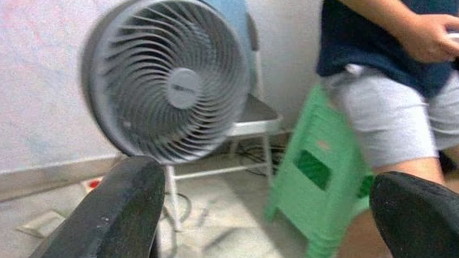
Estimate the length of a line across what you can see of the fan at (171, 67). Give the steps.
Real size ≈ 25.8 cm
Opposite edges: (82, 76), (249, 61)
Apparent size = √((249 - 82)² + (76 - 61)²) = 168 px
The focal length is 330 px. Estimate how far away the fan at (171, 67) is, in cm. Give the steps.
Distance from the camera = focal length × real size / apparent size = 330 × 25.8 / 168 = 50.7 cm
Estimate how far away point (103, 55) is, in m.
0.419
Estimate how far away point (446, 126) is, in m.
0.884
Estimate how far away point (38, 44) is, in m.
1.010
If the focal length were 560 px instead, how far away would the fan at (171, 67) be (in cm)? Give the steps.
Distance from the camera = focal length × real size / apparent size = 560 × 25.8 / 168 = 86.0 cm
